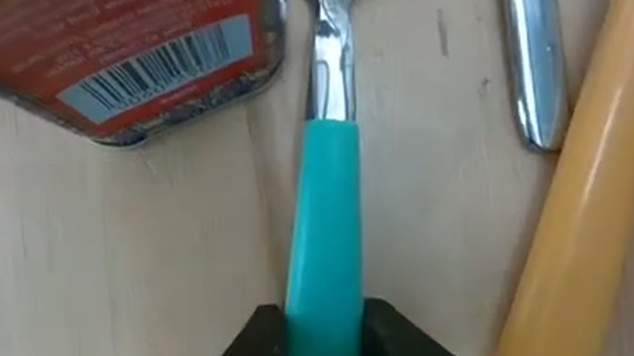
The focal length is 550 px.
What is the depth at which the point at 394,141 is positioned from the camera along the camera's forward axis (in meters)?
0.113

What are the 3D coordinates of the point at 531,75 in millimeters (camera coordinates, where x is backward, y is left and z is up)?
(-113, -41, 20)

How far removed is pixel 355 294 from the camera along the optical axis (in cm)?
9.7

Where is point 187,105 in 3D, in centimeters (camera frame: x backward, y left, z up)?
(-9.7, 2.3, 1.3)

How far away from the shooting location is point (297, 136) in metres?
0.112

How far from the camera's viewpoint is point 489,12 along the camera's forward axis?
117 millimetres

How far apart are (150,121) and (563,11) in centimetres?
8.6

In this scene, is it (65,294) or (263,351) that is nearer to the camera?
(263,351)

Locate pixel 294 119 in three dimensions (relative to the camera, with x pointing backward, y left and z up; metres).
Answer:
(-0.112, 0.005, 0.012)

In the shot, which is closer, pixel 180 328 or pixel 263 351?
pixel 263 351

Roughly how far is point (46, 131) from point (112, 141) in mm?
19

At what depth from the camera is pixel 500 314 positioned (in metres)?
0.112

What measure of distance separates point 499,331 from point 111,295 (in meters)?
0.078

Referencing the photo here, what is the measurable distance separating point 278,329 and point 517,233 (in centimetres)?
5.4

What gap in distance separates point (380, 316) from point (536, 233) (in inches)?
1.49

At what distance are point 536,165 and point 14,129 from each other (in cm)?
10.5

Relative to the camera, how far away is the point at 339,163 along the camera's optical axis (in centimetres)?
10.2

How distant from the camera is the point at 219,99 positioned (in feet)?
0.340

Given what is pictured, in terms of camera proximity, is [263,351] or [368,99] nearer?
[263,351]

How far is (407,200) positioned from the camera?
0.113 meters

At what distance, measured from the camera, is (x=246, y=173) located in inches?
4.34
